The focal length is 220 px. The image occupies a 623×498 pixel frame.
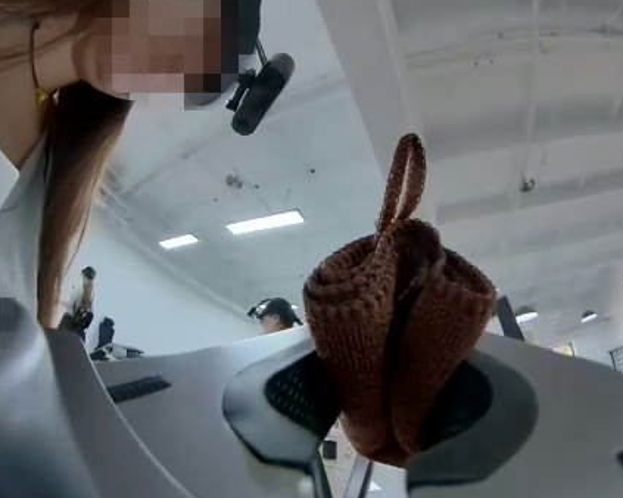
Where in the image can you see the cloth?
(396, 330)

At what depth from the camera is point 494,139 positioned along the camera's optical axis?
2.008 m

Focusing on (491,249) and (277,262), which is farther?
(277,262)

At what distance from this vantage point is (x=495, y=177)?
260.1 cm

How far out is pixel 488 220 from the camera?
3.290 meters

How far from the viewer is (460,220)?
3.435 metres

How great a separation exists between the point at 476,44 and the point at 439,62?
0.403 m

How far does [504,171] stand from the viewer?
2.444 meters

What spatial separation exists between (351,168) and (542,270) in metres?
6.019

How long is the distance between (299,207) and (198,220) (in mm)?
2755

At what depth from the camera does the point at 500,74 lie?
1.341 metres

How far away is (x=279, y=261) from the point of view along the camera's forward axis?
6260 mm

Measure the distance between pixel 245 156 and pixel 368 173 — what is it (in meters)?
1.959

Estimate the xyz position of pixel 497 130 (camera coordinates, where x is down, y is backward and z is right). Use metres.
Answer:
(-1.478, -1.903, 2.289)

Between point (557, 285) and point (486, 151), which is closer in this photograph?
point (486, 151)

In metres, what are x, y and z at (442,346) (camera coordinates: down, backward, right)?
(0.038, -0.070, 0.045)

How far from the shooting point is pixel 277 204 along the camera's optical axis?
426.6 cm

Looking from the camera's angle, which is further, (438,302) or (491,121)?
(491,121)
